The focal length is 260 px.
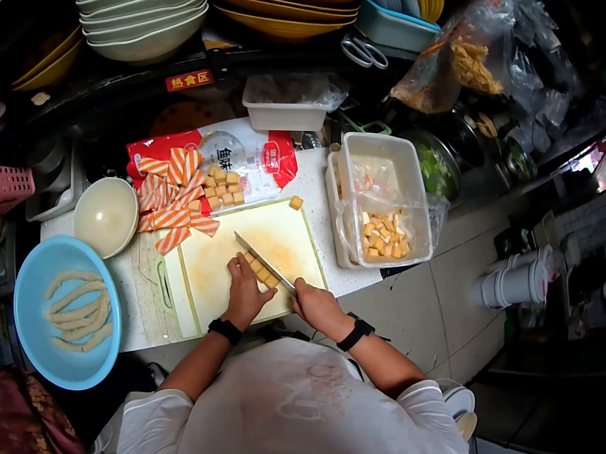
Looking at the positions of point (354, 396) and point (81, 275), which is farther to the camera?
point (81, 275)

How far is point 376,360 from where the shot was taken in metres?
0.38

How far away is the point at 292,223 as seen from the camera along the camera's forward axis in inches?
23.93

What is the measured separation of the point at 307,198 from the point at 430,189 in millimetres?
468

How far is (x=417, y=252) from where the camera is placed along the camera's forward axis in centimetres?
53.4

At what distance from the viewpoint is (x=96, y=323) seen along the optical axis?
0.41m

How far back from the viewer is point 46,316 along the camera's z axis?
14.21 inches

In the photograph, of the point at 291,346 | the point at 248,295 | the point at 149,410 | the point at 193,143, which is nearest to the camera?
the point at 149,410

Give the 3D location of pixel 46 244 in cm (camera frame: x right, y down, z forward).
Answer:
(-65.2, 3.3, 40.1)

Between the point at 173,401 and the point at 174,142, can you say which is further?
the point at 174,142

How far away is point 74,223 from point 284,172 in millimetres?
555

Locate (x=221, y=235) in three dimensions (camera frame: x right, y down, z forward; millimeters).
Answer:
(-185, 19, 559)

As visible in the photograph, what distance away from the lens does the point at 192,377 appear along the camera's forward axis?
32.8 centimetres

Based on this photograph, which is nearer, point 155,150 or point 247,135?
point 155,150

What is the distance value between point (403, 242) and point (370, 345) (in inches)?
10.53

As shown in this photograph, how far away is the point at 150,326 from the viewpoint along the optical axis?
18.60 inches

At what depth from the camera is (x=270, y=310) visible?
21.19 inches

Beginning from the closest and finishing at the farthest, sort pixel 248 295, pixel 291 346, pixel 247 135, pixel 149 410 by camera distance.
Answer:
1. pixel 149 410
2. pixel 291 346
3. pixel 248 295
4. pixel 247 135

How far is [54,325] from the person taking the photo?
0.36 meters

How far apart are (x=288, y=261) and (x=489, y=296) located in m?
1.70

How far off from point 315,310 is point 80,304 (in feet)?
1.79

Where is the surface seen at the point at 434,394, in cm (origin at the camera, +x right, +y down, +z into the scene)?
(20.7, 23.9, 28.1)

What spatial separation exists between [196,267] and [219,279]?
5.7cm
